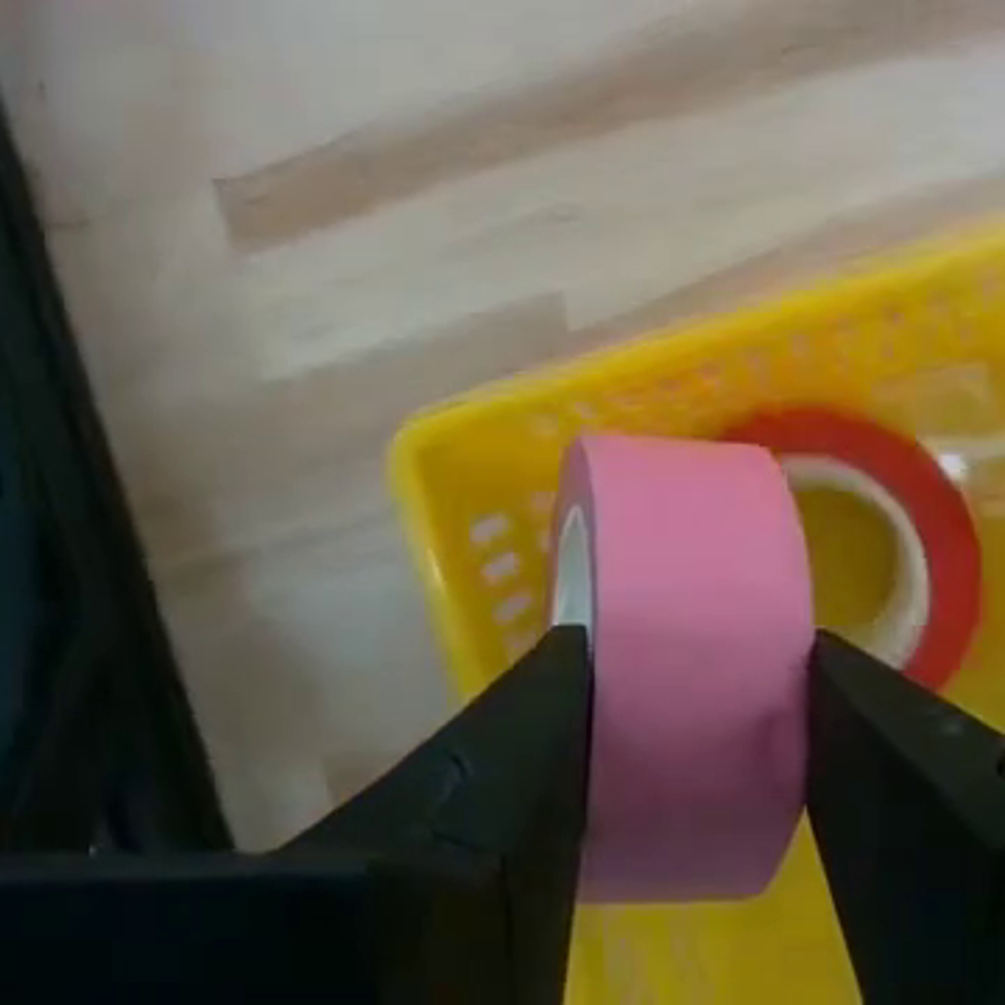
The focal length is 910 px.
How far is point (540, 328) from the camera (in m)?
0.194
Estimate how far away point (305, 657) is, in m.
0.217
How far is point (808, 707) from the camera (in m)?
0.096
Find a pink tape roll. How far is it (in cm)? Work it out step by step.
Location: (679, 556)
Opposite edges: (681, 442), (681, 900)
Apparent size = 900 - 442 = 458 px
True size ≈ 5.4 cm
Depth = focal length * true size / apparent size = 910 * 5.4 / 458 = 10.7 cm
